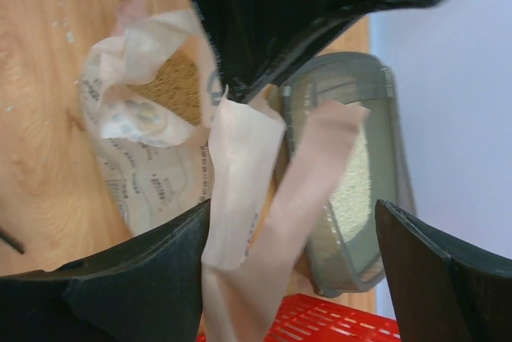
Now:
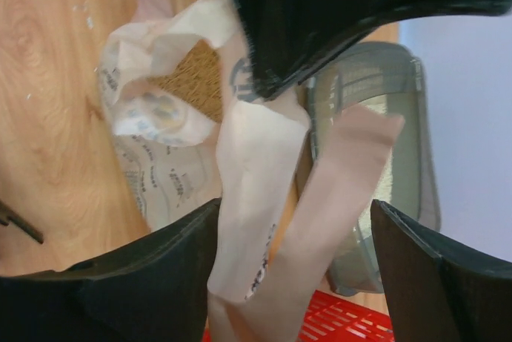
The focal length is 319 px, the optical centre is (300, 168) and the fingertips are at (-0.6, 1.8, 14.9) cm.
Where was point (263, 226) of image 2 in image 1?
[248, 213]
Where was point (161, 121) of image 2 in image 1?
[144, 124]
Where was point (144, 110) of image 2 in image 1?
[127, 114]
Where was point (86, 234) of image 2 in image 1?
[68, 244]
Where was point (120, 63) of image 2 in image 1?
[101, 73]
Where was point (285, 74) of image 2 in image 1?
[252, 80]
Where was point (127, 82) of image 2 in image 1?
[109, 91]
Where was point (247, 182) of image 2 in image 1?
[234, 172]
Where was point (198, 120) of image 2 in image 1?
[179, 124]
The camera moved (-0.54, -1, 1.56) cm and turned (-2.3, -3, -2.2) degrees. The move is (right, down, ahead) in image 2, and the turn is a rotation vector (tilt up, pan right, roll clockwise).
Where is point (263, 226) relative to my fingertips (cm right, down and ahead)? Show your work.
Same point in image 1: (248, 213)
Lens distortion: small
Corrected for the turn = (248, 213) rotated by (2.3, 3, 2.2) degrees = (264, 198)
Disparity in y = 198 - 226 = -28 px
Pixels from centre = 198 - 168 = 30 px
Depth = (focal length * move down - pixels from centre * move ahead) / disparity = (319 * (-1) - 30 * 1.56) / (-28) = (-319 - 46.8) / (-28) = -365.8 / (-28) = 13.1 cm
Right of the camera = (x - centre x) * depth / focal length = (263 - 300) * 13.1 / 319 = -1.5 cm
Down from the camera = (y - centre y) * depth / focal length = (226 - 168) * 13.1 / 319 = 2.4 cm
Offset = (right, down, depth) - fingertips = (-1.5, 2.4, 13.1) - (-0.6, 1.8, 14.9) = (-0.9, 0.6, -1.8) cm
Would the fingertips close on that exact spot? maybe
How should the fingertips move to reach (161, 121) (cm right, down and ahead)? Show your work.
Same point in image 1: (144, 124)
Lens distortion: small, but the point shifts too little to triangulate reliably
Depth by eye: about 17.4 cm
Right of the camera = (x - centre x) * depth / focal length = (161 - 300) * 17.4 / 319 = -7.6 cm
Down from the camera = (y - centre y) * depth / focal length = (121 - 168) * 17.4 / 319 = -2.6 cm
Offset = (right, down, depth) - fingertips = (-7.6, -2.6, 17.4) - (-0.6, 1.8, 14.9) = (-7.0, -4.4, 2.5) cm
Would the fingertips close on that exact spot? no
